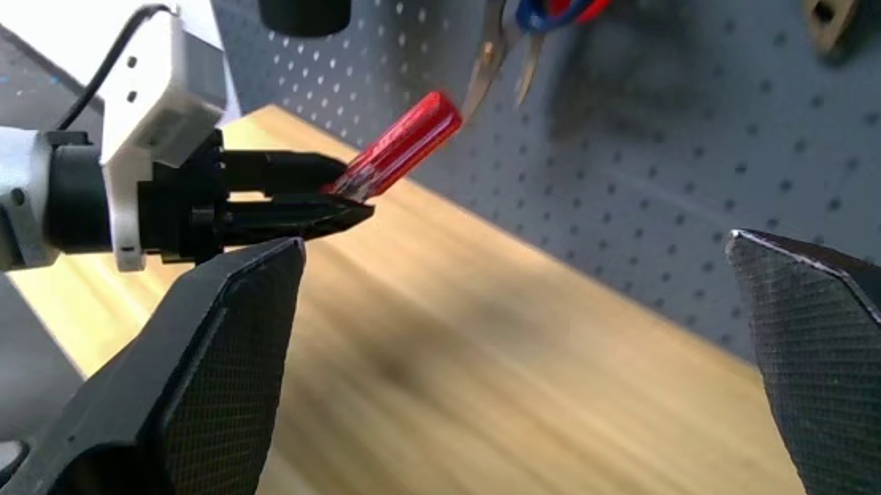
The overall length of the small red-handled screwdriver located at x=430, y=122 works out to 77 mm.
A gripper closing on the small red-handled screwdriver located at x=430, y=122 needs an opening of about 24 mm.
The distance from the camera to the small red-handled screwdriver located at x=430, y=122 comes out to 320 mm.
